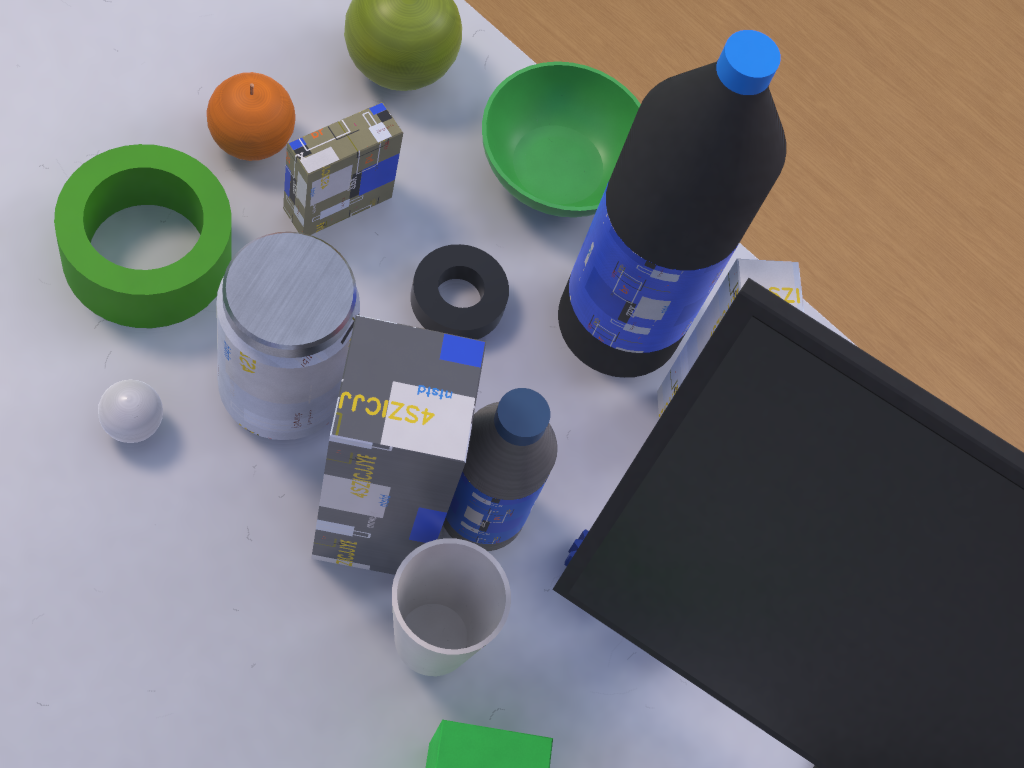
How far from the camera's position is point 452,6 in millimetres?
1109

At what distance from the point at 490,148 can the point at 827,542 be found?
1.648 feet

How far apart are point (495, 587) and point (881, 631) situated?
26.4cm

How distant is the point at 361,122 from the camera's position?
1034 mm

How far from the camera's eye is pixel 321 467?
3.349 feet

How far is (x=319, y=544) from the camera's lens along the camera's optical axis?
3.172 feet

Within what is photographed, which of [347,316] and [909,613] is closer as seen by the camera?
[909,613]

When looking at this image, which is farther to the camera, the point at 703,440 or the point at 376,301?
the point at 376,301

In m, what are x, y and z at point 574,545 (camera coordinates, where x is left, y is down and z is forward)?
(-0.040, 0.103, 1.009)

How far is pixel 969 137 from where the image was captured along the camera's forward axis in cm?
228.5

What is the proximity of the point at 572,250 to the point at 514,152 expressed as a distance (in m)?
0.085

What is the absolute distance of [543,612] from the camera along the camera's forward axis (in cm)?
100.5

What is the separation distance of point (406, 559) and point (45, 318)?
309 mm

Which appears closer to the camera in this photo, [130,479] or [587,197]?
[130,479]

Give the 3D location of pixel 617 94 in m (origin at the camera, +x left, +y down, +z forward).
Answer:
(-0.076, -0.208, 1.135)

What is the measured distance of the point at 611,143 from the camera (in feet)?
3.763

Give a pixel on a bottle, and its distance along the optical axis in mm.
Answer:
(503, 470), 905 mm

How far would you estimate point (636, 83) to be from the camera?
222.9 centimetres
